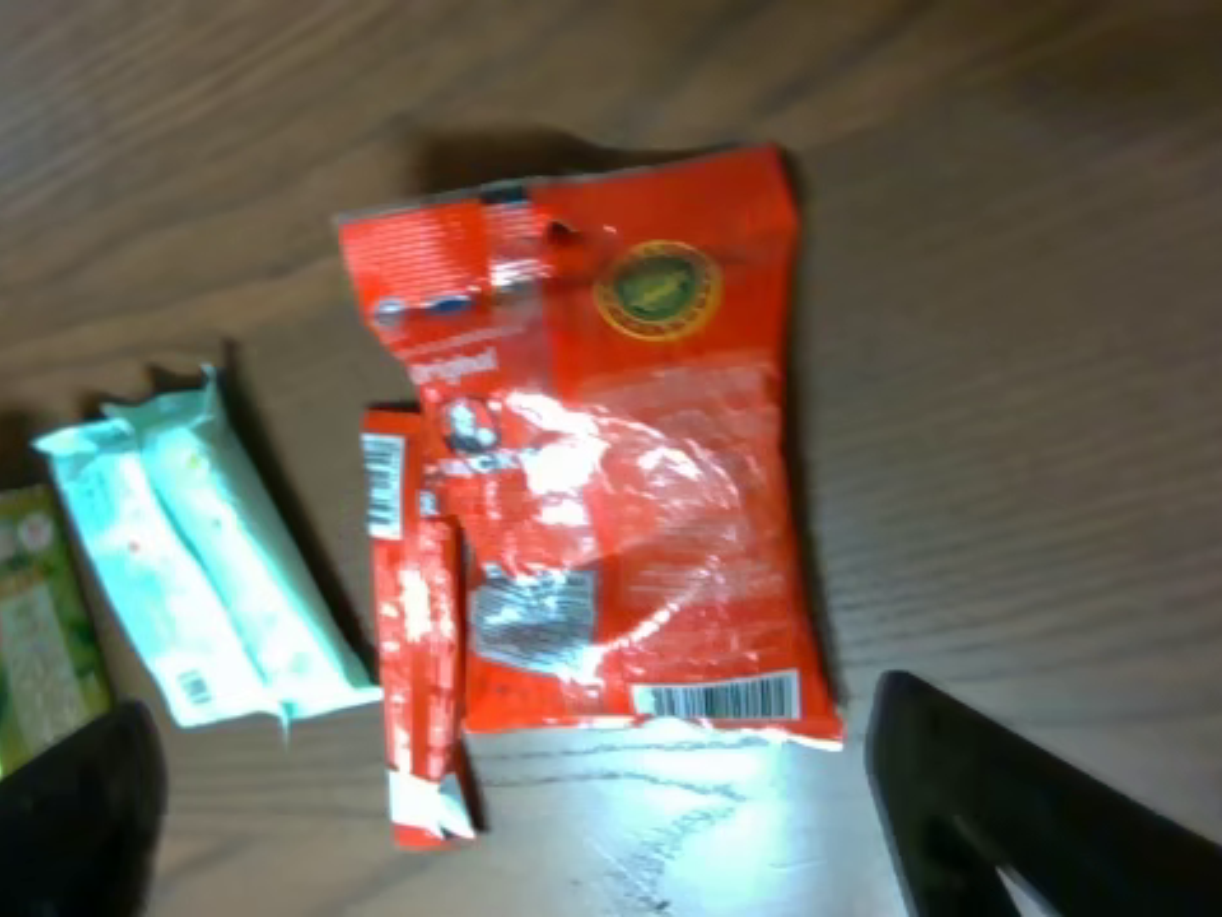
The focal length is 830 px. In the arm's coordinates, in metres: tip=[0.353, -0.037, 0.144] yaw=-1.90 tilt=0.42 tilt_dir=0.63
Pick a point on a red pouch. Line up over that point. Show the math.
Red pouch: pixel (579, 296)
Where the gripper would land: (664, 509)
Error right in the picture ≈ -0.024 m
Error up in the picture ≈ 0.052 m
Picture right, in the arm's axes = (cos(yaw), sin(yaw)) = (cos(-1.90), sin(-1.90)) = (-0.323, -0.946)
Picture up, in the arm's axes = (-sin(yaw), cos(yaw)) = (0.946, -0.323)
Move = error right × picture right + error up × picture up = -0.024 × (-0.323, -0.946) + 0.052 × (0.946, -0.323) = (0.057, 0.006) m
Goal = tip + move = (0.353, -0.037) + (0.057, 0.006) = (0.410, -0.031) m
Length of the move = √(0.057² + 0.006²) = 0.057 m
Lined up to begin with (within 0.02 m)? 0.057 ≥ 0.02, so no
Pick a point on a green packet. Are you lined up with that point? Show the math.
Green packet: pixel (171, 508)
Where the gripper would land: (664, 509)
Error right in the picture ≈ -0.161 m
Error up in the picture ≈ -0.017 m
Picture right, in the arm's axes = (cos(yaw), sin(yaw)) = (cos(-1.90), sin(-1.90)) = (-0.323, -0.946)
Picture up, in the arm's axes = (-sin(yaw), cos(yaw)) = (0.946, -0.323)
Move = error right × picture right + error up × picture up = -0.161 × (-0.323, -0.946) + (-0.017) × (0.946, -0.323) = (0.036, 0.158) m
Goal = tip + move = (0.353, -0.037) + (0.036, 0.158) = (0.389, 0.121) m
Length of the move = √(0.036² + 0.158²) = 0.162 m
Lined up (within 0.02 m)? 0.162 ≥ 0.02, so no
